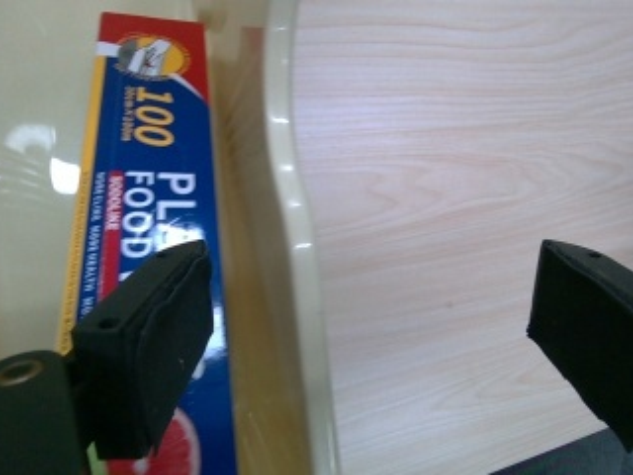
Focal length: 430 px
(1) I want to know how far the cream plastic bin located at (x=291, y=258) is from the camera. (Unit: centimetres)
Solution: 14.1 cm
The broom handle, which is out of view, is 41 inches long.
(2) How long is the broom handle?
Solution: 41 inches
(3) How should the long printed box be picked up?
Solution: Grip it gently across its narrow sides so the cardboard isn't crushed.
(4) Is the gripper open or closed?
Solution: It is open.
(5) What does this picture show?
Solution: A view from a gripper with black fingers over a cream plastic bin holding a long blue, red and yellow box, next to a light wood-grain surface.
